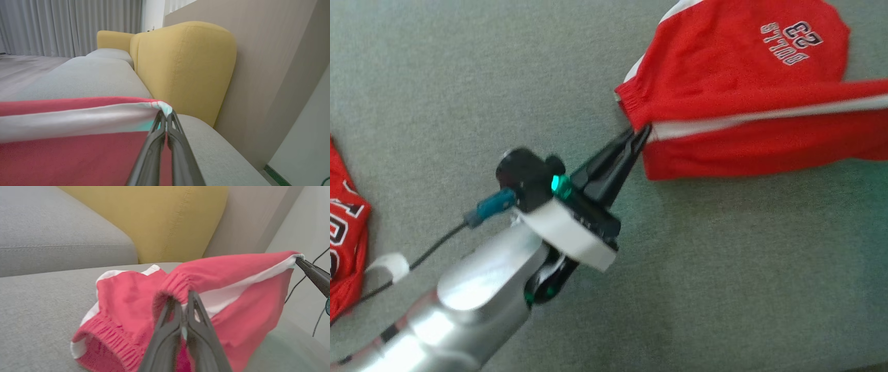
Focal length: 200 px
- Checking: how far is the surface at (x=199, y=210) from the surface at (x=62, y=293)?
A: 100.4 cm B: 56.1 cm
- B
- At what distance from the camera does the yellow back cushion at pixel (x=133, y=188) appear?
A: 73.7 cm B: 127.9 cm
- A
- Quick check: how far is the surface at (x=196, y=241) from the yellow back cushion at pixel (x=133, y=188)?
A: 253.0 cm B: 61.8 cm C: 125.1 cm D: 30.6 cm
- D
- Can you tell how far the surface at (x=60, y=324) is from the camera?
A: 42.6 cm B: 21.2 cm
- B
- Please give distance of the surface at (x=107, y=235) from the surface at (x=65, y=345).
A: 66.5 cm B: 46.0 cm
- B
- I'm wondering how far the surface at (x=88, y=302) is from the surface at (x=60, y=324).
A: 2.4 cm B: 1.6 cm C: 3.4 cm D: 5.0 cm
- D
